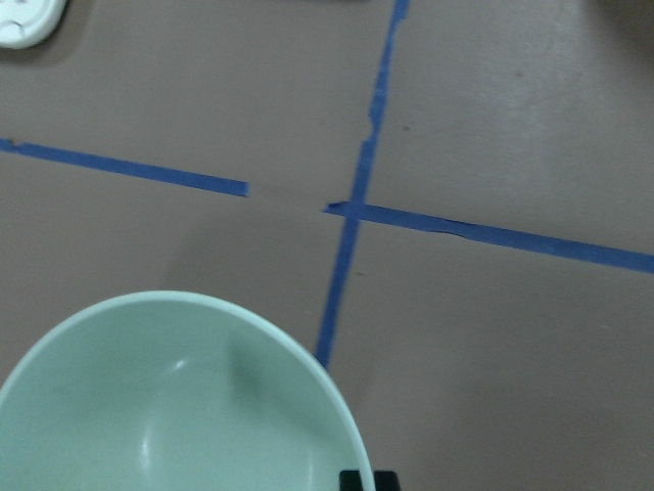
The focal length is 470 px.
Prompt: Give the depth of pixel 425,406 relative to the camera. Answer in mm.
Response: Looking through the camera, pixel 425,406 is about 260mm away.

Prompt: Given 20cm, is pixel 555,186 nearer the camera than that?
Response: no

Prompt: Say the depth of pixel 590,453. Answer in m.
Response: The range from the camera to pixel 590,453 is 0.240m.

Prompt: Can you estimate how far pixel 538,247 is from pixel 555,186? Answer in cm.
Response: In the real scene, pixel 555,186 and pixel 538,247 are separated by 3.7cm, point to point.

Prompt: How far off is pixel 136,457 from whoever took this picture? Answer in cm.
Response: Relative to the camera, pixel 136,457 sits at a depth of 18.7cm.

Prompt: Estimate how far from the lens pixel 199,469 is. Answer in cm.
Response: From where the picture was taken, pixel 199,469 is about 18.9cm away.

